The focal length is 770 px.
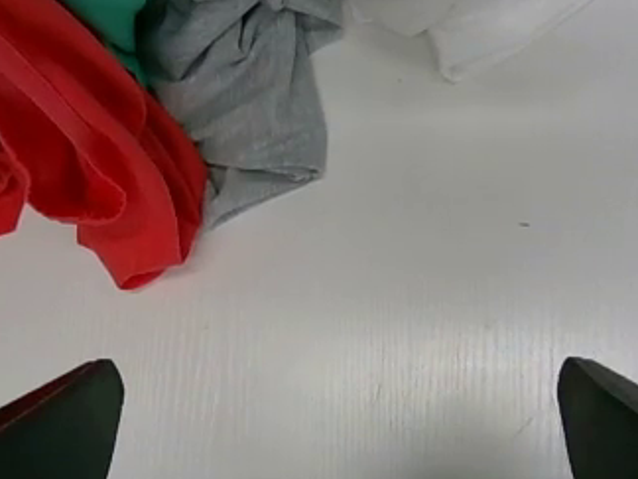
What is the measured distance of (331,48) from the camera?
46.8 cm

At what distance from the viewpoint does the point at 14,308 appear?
0.473m

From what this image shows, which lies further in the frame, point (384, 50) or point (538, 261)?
point (384, 50)

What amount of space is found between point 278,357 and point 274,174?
0.106 m

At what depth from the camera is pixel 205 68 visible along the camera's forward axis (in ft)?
1.368

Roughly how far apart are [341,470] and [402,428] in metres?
0.040

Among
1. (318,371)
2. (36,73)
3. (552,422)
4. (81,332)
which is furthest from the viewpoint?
(81,332)

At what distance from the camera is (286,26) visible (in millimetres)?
438

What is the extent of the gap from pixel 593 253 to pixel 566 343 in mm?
52

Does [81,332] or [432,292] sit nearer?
[432,292]

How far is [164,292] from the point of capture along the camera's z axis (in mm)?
455

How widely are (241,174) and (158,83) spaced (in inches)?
2.68

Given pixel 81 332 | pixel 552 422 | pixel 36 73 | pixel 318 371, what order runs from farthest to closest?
pixel 81 332 > pixel 318 371 > pixel 552 422 > pixel 36 73

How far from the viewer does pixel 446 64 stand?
440 mm

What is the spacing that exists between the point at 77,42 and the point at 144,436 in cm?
22.7

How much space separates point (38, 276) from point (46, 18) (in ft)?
0.709

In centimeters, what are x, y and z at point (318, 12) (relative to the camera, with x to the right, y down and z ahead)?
(0.0, -12.7, 44.1)

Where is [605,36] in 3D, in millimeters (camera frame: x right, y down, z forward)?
(163, -115, 438)

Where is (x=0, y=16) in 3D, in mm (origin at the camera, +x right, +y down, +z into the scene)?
(-114, -80, 284)

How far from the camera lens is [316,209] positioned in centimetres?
44.8

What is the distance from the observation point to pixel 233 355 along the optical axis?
1.439ft

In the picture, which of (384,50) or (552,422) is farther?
(384,50)

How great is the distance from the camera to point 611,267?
0.408m
